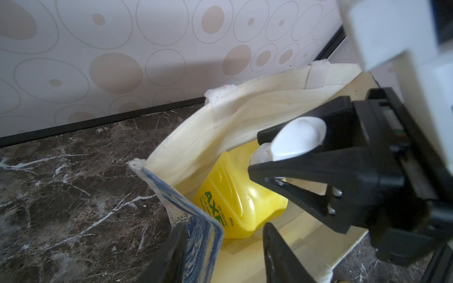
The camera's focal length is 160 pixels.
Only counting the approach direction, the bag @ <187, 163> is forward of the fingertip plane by 82 millimeters.
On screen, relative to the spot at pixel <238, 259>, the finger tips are higher.
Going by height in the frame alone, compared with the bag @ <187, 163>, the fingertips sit lower.
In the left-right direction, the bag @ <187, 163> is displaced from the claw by 40 millimeters to the left.
